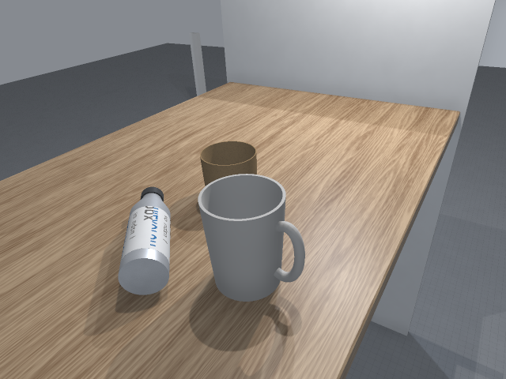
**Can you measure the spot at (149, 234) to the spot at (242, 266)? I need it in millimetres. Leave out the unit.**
114

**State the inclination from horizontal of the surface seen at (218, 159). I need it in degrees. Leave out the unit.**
88

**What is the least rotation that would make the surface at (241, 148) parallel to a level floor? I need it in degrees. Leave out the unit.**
89

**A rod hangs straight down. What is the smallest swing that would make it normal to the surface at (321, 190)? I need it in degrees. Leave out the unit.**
0

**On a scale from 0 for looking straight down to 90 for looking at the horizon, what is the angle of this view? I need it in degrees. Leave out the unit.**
59

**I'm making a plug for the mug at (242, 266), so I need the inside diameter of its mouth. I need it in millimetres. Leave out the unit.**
76

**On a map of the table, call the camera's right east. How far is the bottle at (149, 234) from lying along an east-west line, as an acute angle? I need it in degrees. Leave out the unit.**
80

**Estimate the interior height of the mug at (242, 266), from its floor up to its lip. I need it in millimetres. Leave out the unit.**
100

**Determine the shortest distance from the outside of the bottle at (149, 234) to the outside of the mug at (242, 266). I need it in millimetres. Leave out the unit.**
43

